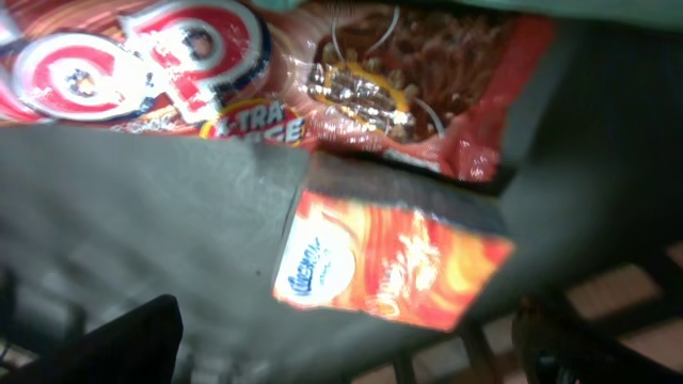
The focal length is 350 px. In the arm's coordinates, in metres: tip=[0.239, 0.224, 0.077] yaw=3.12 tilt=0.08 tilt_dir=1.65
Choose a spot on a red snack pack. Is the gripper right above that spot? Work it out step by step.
Red snack pack: pixel (390, 80)
Where the gripper would land: (340, 260)
Gap right in the image ≈ 0.013 m
Gap up in the image ≈ 0.056 m
Image right, in the arm's axes = (cos(yaw), sin(yaw)) = (cos(3.12), sin(3.12)) = (-1.000, 0.022)
Image up, in the arm's axes = (-sin(yaw), cos(yaw)) = (-0.022, -1.000)
Move = gap right · image right + gap up · image up = 0.013 · (-1.000, 0.022) + 0.056 · (-0.022, -1.000) = (-0.014, -0.056) m
Target = tip + move = (0.239, 0.224) + (-0.014, -0.056) = (0.225, 0.168) m
Distance to move = √((-0.014)² + (-0.056)²) = 0.058 m
Lined up (within 0.02 m)? 0.058 ≥ 0.02, so no
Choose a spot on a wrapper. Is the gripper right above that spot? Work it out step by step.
Wrapper: pixel (399, 245)
Where the gripper would land: (340, 260)
Gap right in the image ≈ 0.019 m
Gap up in the image ≈ 0.006 m
Image right, in the arm's axes = (cos(yaw), sin(yaw)) = (cos(3.12), sin(3.12)) = (-1.000, 0.022)
Image up, in the arm's axes = (-sin(yaw), cos(yaw)) = (-0.022, -1.000)
Move = gap right · image right + gap up · image up = 0.019 · (-1.000, 0.022) + 0.006 · (-0.022, -1.000) = (-0.019, -0.006) m
Target = tip + move = (0.239, 0.224) + (-0.019, -0.006) = (0.220, 0.218) m
Distance to move = √((-0.019)² + (-0.006)²) = 0.01992 m
Lined up (within 0.02 m)? 0.01992 < 0.02, so yes
